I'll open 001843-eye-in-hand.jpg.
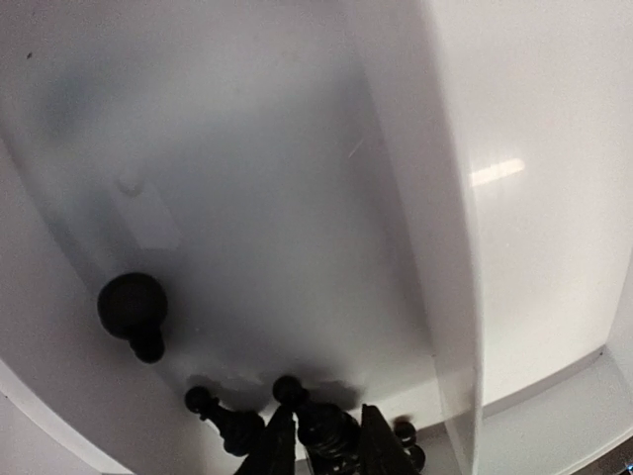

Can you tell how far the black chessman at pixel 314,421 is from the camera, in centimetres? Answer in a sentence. It's roughly 8.7 centimeters from the lens.
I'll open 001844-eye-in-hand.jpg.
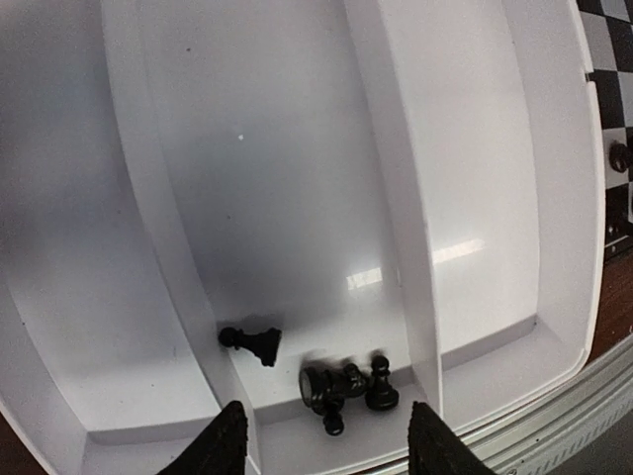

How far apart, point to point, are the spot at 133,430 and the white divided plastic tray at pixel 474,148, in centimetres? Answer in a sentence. It comes to 21.2 centimeters.
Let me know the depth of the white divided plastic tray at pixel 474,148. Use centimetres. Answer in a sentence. It's roughly 12.7 centimeters from the lens.
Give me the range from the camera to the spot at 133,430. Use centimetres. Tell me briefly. Somewhere near 13.4 centimeters.
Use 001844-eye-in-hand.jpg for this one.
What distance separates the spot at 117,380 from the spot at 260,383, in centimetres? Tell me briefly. Somewhere around 7.0 centimeters.
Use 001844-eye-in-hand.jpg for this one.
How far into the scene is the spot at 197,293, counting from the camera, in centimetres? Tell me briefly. 11.7 centimeters, roughly.
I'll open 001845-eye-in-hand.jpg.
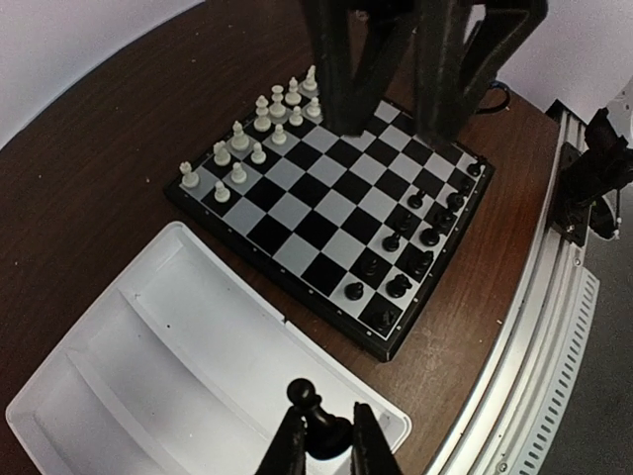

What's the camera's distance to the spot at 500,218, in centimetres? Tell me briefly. 36.9 centimeters from the camera.
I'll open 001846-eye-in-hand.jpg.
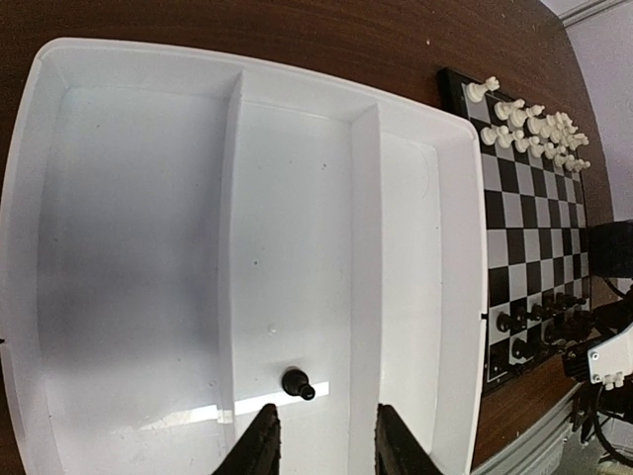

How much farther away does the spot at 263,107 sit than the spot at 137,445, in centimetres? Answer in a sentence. That's about 4.5 centimeters.
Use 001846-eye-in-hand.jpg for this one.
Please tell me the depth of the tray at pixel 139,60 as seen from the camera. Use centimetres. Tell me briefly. 12.5 centimeters or so.
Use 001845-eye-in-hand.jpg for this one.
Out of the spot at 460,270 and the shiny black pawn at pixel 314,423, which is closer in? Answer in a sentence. Pretty sure it's the shiny black pawn at pixel 314,423.
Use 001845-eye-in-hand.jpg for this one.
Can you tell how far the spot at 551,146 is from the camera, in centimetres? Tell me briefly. 44.3 centimeters from the camera.
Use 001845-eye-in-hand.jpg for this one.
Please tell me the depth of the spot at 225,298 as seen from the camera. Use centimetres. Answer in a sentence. That's 29.5 centimeters.
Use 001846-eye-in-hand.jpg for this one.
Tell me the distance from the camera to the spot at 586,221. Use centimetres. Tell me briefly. Depth: 36.0 centimeters.
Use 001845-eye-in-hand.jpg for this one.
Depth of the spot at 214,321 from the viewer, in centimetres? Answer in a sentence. It's 28.5 centimeters away.
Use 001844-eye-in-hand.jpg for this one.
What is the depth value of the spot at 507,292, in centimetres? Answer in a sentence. That's 14.8 centimeters.
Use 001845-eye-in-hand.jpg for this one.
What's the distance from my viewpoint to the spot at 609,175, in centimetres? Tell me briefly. Looks like 30.5 centimeters.
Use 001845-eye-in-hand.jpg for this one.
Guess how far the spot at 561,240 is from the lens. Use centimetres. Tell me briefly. About 37.2 centimeters from the camera.
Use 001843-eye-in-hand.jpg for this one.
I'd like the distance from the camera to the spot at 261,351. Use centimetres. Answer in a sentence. Its depth is about 8.1 centimeters.
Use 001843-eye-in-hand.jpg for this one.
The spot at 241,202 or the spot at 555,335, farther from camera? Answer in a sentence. The spot at 555,335 is further.
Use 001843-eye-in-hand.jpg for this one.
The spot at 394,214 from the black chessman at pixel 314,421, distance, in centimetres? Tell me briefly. 6.3 centimeters or so.
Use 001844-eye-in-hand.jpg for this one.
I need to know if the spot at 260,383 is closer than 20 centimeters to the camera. yes
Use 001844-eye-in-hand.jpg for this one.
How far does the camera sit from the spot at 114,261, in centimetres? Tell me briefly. Approximately 11.5 centimeters.
